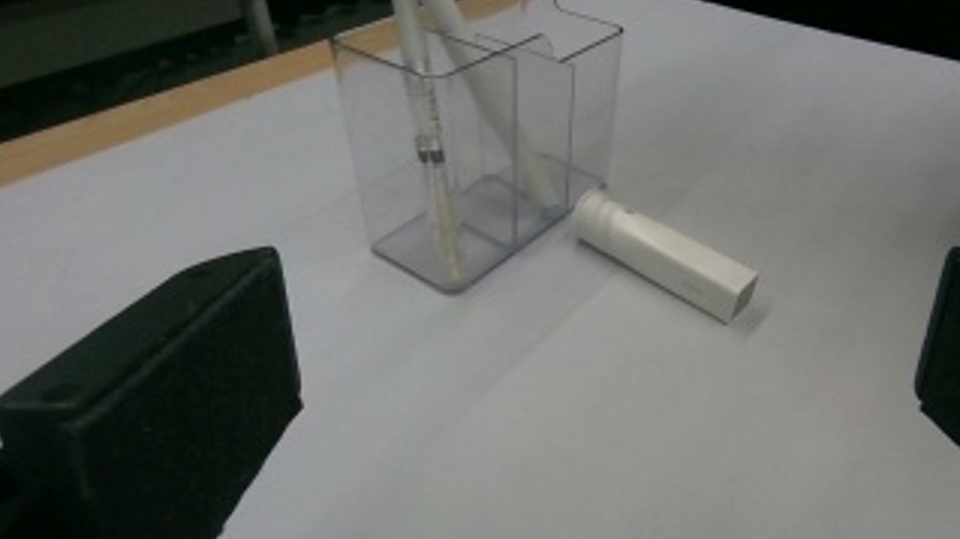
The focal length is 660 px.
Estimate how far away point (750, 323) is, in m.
0.286
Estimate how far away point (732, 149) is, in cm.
40.3
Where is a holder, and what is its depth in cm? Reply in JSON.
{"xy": [476, 127], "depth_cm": 25.3}
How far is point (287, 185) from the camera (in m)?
0.359
